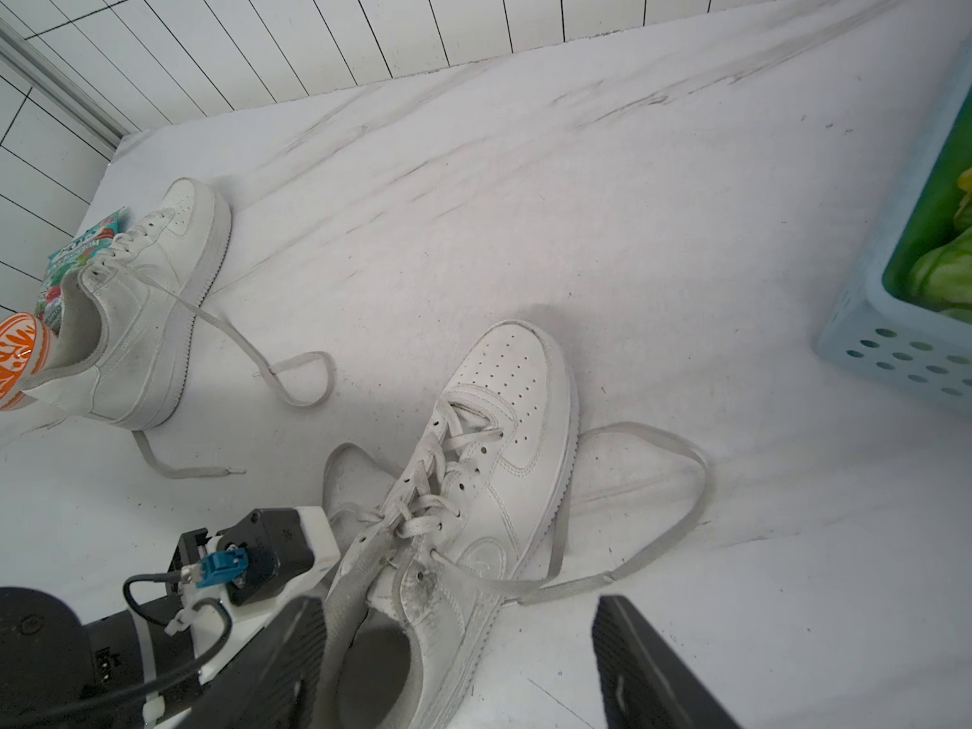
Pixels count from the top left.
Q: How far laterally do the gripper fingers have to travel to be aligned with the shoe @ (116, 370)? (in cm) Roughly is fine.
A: left by 32
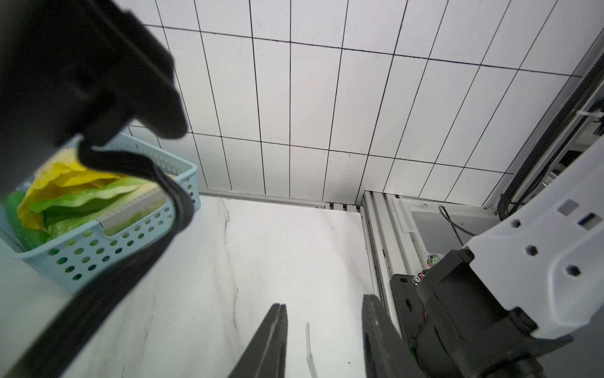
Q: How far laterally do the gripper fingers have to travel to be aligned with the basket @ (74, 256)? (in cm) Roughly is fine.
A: left by 27
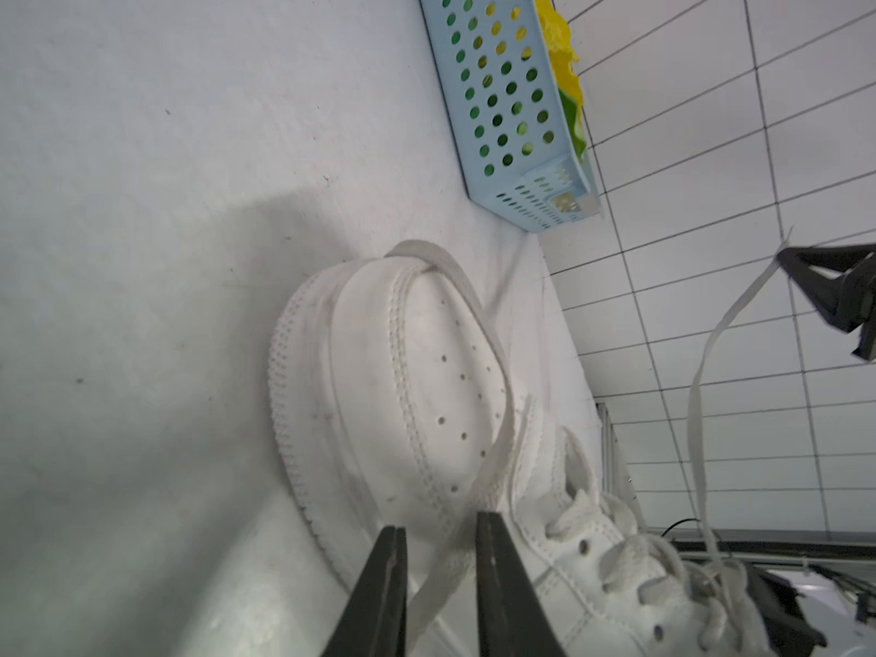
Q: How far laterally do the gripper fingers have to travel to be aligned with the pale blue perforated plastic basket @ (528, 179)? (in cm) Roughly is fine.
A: right by 8
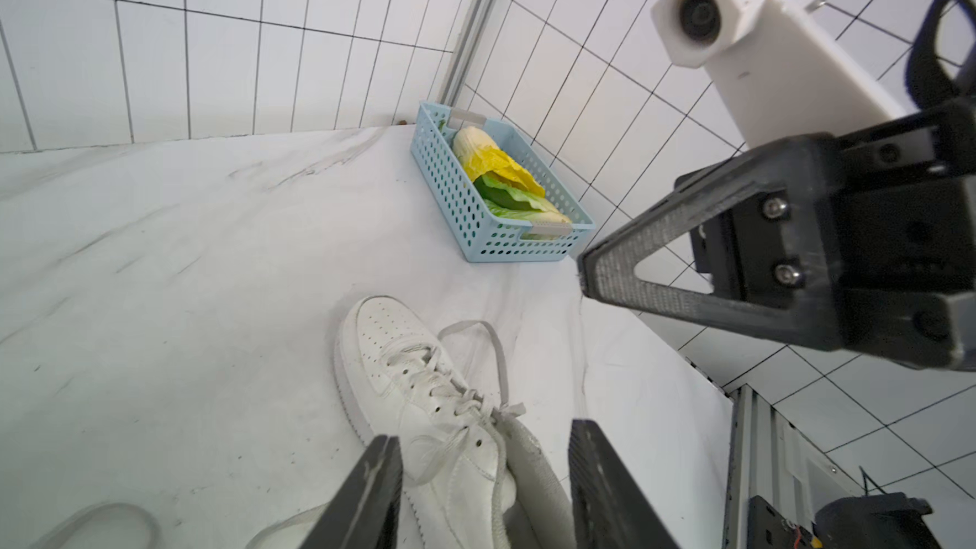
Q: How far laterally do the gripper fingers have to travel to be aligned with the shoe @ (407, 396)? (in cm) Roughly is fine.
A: left by 4
